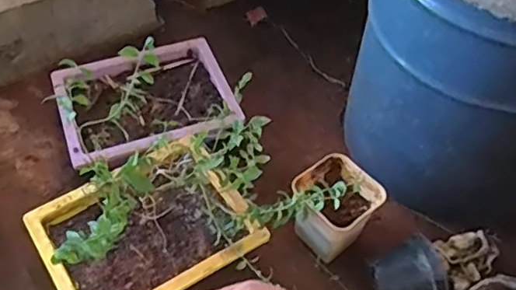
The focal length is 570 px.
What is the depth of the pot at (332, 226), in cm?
68.1
